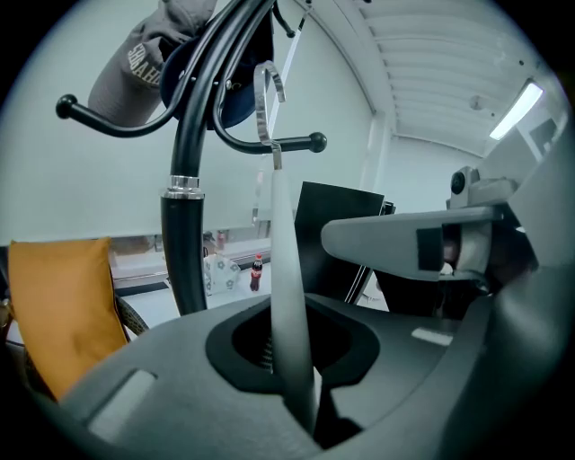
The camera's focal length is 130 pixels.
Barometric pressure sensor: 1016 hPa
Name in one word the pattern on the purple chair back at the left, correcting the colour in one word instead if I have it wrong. Orange
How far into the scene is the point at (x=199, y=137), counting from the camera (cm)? Roughly 11 cm
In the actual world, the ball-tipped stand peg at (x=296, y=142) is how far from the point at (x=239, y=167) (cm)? Roughly 56 cm
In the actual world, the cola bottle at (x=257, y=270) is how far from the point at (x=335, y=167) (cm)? Roughly 117 cm
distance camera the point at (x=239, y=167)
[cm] Roughly 59 cm
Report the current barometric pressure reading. 1016 hPa
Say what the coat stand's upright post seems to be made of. It seems to be made of black-coated metal with a shiny metal ring.
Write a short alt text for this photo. Gripper camera view of a coat stand with caps
